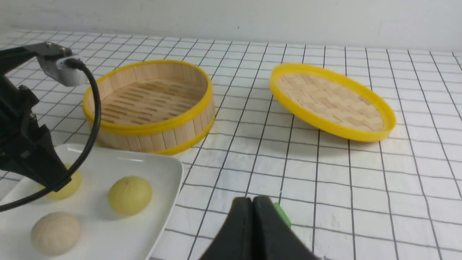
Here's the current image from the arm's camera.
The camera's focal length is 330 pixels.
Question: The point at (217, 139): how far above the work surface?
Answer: The point at (217, 139) is 0.0 cm above the work surface.

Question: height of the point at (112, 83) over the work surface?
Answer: Relative to the work surface, the height of the point at (112, 83) is 5.0 cm.

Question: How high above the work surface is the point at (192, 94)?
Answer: The point at (192, 94) is 3.0 cm above the work surface.

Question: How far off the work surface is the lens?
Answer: The camera is 36.3 cm above the work surface.

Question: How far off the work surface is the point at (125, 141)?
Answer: Relative to the work surface, the height of the point at (125, 141) is 3.9 cm.

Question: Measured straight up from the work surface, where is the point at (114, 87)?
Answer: Measured up from the work surface, the point at (114, 87) is at 4.2 cm.

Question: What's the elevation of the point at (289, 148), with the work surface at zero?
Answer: The point at (289, 148) is 0.0 cm above the work surface.

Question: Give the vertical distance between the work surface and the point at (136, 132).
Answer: Relative to the work surface, the height of the point at (136, 132) is 5.6 cm.

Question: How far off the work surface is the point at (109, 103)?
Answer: The point at (109, 103) is 4.2 cm above the work surface.

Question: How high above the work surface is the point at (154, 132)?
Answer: Relative to the work surface, the height of the point at (154, 132) is 5.2 cm.

